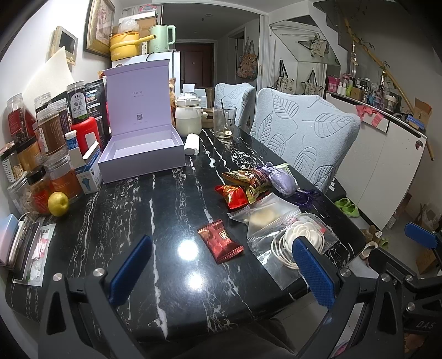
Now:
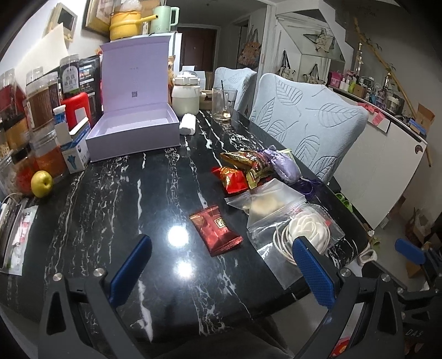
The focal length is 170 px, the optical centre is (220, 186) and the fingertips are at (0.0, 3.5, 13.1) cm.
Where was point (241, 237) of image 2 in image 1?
[243, 247]
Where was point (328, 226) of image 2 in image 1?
[323, 232]
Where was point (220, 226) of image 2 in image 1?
[224, 237]
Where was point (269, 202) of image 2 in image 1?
[267, 215]
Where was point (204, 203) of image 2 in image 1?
[209, 218]
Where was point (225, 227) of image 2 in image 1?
[228, 238]
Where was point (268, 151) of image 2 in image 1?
[265, 167]
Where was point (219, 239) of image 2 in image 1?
[223, 248]
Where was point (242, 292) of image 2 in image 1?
[244, 293]
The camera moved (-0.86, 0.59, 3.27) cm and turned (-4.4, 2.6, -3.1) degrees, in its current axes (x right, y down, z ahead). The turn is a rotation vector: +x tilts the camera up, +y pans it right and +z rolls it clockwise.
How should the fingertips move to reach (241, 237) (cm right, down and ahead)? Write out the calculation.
Match in image 1: (243, 247)
Lens distortion: small
With the camera's turn undone = (243, 247) rotated by (4.4, -2.6, 3.1) degrees = (232, 233)
Disparity in x = 232 - 241 = -9 px, too small to triangulate
Depth by eye ~ 19.6 cm
Right of the camera ~ 2.6 cm
Down from the camera ~ 6.1 cm
Offset = (right, down, depth) - fingertips = (2.6, 6.1, 19.6) - (0.0, 3.5, 13.1) = (2.6, 2.6, 6.5) cm
Is that point where the fingertips would close? no
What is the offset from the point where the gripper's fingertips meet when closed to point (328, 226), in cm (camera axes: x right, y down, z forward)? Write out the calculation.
Match in image 1: (323, 232)
Lens distortion: too large to triangulate
Depth by eye ~ 22.2 cm
Right of the camera ~ 17.0 cm
Down from the camera ~ 6.1 cm
Offset = (right, down, depth) - fingertips = (17.0, 6.1, 22.2) - (0.0, 3.5, 13.1) = (17.0, 2.6, 9.1) cm
Is that point where the fingertips would close? no
